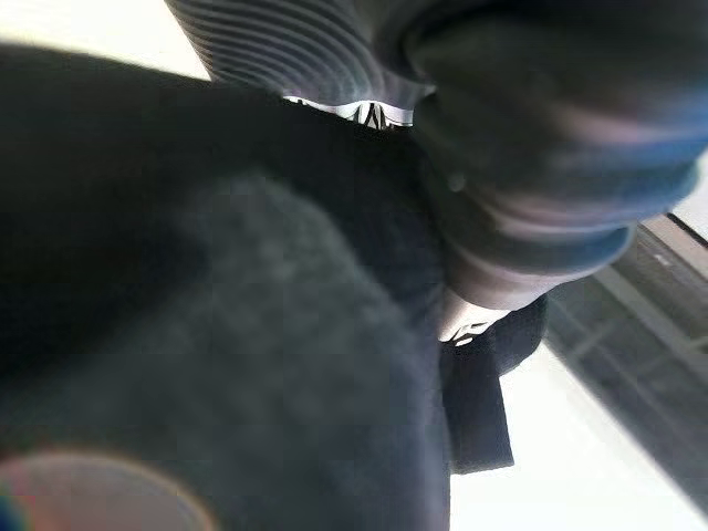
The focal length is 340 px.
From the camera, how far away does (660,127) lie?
0.129 feet

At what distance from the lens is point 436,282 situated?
0.215ft

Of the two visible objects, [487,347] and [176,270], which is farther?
[487,347]

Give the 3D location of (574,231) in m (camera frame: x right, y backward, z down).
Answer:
(0.041, -0.069, -0.011)

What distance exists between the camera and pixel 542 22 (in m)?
0.05

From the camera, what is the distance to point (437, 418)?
60mm

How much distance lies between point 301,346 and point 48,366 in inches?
2.21

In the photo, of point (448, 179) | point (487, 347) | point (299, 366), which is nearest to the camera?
point (299, 366)

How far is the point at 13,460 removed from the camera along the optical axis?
0.203 ft

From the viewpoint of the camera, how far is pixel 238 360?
0.08 metres

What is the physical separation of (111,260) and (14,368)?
0.085 ft

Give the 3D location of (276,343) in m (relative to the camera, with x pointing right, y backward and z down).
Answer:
(-0.011, -0.044, 0.007)

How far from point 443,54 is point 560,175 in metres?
0.03

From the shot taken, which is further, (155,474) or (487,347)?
(487,347)

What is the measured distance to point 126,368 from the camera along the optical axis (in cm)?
7.3

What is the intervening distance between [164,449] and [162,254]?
1.73 inches

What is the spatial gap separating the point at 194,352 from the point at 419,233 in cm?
5.9

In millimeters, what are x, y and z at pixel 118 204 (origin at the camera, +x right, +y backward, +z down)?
(-55, -76, -18)

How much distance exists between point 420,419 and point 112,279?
7.1 centimetres

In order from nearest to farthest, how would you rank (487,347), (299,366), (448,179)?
(299,366) → (448,179) → (487,347)

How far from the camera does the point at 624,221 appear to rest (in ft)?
0.20

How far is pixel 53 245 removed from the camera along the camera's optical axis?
0.220ft

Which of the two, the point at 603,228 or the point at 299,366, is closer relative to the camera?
the point at 299,366
